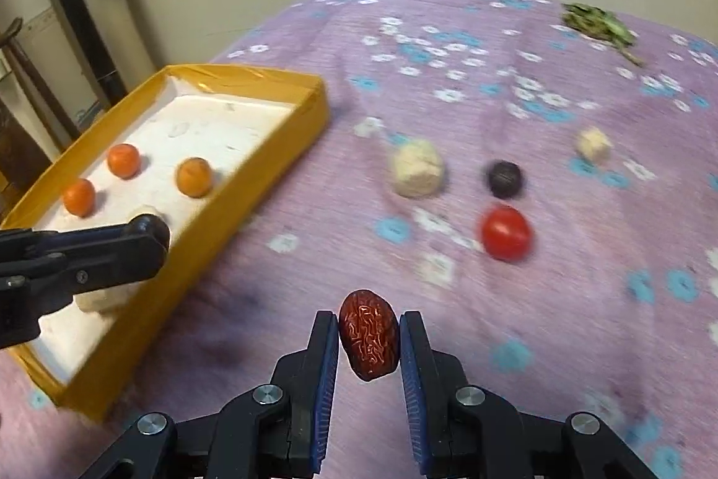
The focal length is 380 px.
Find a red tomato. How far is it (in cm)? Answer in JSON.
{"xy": [506, 233], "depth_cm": 19.5}
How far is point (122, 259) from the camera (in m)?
0.126
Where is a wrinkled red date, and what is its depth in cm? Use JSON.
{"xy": [368, 323], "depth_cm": 11.4}
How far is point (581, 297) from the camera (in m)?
0.183
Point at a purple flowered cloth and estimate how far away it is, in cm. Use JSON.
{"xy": [668, 307], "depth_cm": 16.6}
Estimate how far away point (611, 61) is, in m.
0.345
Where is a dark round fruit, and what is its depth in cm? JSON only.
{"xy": [506, 181], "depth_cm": 22.8}
